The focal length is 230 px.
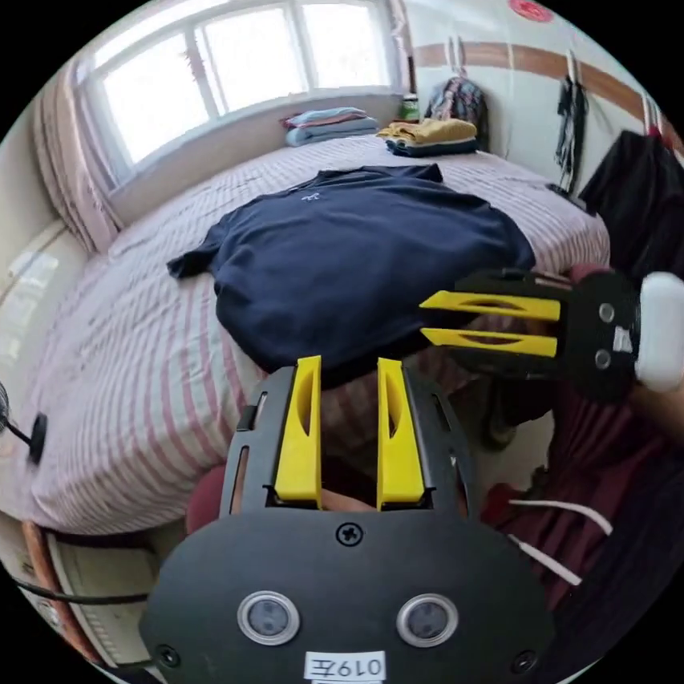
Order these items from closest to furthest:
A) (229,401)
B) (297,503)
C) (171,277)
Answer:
(297,503), (229,401), (171,277)

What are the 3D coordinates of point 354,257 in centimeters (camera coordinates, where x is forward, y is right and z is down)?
(26.9, 1.5, -10.5)

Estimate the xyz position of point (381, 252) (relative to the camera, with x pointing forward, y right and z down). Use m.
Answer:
(0.263, 0.047, -0.110)

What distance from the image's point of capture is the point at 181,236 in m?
0.545

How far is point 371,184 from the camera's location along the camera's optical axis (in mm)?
437

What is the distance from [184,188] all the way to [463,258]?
6.422 feet

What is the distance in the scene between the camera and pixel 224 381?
0.214 m

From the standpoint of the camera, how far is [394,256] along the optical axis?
10.01 inches

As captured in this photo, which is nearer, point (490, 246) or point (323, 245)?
point (490, 246)

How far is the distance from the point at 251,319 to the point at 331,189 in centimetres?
39.5

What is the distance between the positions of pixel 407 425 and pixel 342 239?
11.15 inches

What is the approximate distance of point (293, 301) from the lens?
246 millimetres

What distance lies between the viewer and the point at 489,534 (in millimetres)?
38

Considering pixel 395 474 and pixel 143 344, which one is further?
pixel 143 344

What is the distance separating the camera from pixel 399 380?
0.103 meters

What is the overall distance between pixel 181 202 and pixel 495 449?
1.751 meters

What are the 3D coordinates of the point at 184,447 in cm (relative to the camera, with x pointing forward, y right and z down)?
(19.2, -17.2, 11.1)

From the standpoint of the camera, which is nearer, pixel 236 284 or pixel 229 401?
pixel 229 401

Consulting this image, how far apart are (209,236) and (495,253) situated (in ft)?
1.777

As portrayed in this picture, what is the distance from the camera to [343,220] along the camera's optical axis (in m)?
0.339

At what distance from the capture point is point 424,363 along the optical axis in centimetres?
23.7

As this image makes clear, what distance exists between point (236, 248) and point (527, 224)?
51.1 centimetres

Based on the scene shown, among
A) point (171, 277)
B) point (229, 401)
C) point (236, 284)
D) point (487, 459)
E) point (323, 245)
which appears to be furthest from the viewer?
point (487, 459)
